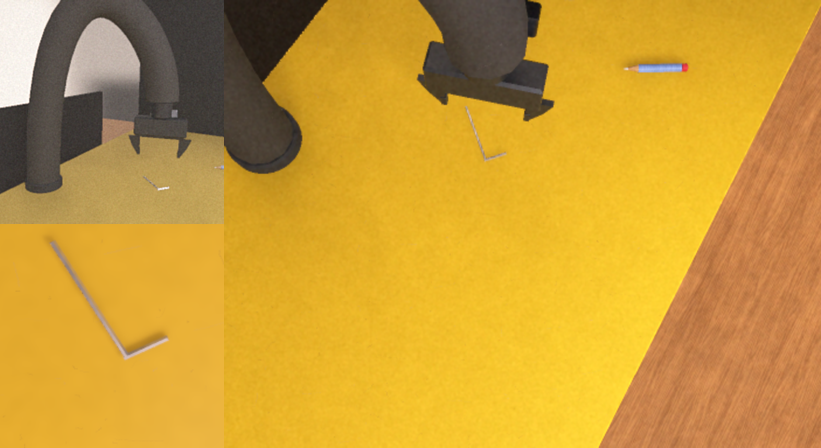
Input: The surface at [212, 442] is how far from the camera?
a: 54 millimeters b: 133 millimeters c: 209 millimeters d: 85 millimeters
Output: c
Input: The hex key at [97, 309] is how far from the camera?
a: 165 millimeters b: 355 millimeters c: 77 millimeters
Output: a
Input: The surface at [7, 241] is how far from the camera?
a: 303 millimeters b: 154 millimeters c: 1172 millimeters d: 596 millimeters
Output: b
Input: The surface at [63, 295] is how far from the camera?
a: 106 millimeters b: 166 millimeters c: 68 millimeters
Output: b
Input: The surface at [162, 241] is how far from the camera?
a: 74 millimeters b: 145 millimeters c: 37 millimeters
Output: b
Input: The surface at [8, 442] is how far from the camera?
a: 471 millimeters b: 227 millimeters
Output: b
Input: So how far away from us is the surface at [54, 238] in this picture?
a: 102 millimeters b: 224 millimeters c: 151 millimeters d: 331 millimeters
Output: c
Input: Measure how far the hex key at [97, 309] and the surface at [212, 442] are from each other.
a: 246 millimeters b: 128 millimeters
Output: b
